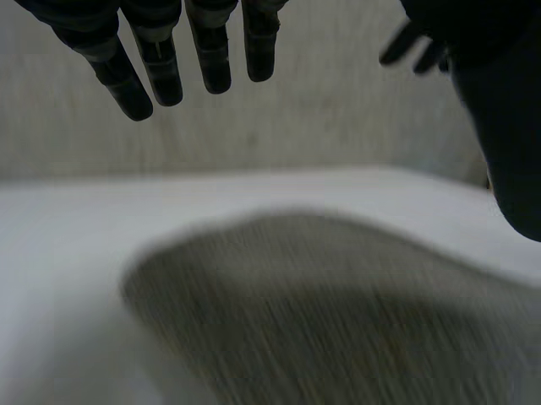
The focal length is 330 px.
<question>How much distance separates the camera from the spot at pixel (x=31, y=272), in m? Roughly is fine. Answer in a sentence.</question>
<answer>In this image, the depth of the spot at pixel (x=31, y=272) is roughly 0.27 meters.</answer>
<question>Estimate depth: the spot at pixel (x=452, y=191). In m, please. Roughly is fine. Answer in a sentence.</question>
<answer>From the look of it, the spot at pixel (x=452, y=191) is 0.68 meters from the camera.</answer>
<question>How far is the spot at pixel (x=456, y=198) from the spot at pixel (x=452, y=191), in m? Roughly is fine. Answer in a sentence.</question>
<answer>A string stretched from the spot at pixel (x=456, y=198) to the spot at pixel (x=452, y=191) would measure 0.07 meters.</answer>
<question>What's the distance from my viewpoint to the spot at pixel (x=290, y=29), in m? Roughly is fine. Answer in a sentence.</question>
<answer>Relative to the camera, the spot at pixel (x=290, y=29) sits at a depth of 0.66 meters.</answer>
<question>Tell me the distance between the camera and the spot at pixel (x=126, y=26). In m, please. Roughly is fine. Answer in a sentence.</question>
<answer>The spot at pixel (x=126, y=26) is at a depth of 0.52 meters.</answer>
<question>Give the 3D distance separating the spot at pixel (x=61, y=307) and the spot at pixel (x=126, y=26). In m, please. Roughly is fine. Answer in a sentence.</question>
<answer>The real-world distance between the spot at pixel (x=61, y=307) and the spot at pixel (x=126, y=26) is approximately 0.47 meters.</answer>
